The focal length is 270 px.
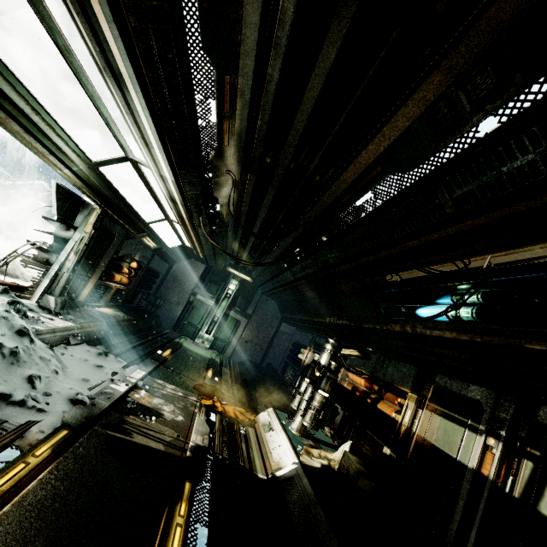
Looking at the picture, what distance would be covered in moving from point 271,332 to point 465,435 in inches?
472

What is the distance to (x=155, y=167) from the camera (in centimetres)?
509

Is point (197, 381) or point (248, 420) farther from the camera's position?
point (197, 381)

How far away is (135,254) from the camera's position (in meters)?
10.1

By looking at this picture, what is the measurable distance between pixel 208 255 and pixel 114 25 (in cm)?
1062

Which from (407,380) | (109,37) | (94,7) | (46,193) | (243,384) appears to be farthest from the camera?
(46,193)

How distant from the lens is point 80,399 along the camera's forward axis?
422 centimetres

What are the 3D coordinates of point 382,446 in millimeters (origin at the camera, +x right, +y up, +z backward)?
(2402, -3814, -6027)

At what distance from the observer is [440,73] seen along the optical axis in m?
2.17

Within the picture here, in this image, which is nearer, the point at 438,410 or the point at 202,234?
the point at 438,410

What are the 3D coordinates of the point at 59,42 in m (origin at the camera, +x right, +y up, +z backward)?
(-2.30, 2.48, -2.94)

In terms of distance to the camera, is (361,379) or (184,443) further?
(361,379)

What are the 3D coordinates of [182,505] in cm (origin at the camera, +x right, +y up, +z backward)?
(-108, -276, -326)

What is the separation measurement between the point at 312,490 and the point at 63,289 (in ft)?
22.5

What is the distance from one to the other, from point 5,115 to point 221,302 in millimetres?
12255

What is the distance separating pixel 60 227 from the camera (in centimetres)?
646

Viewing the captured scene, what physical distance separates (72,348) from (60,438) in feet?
10.3

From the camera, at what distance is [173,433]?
4.80 m

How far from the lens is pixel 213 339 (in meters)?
15.3

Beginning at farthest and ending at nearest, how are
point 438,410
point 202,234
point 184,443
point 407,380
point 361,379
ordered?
point 202,234
point 361,379
point 407,380
point 438,410
point 184,443

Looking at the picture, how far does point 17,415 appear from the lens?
3.36m

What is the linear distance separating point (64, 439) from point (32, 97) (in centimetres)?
427

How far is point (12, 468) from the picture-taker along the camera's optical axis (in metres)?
2.66
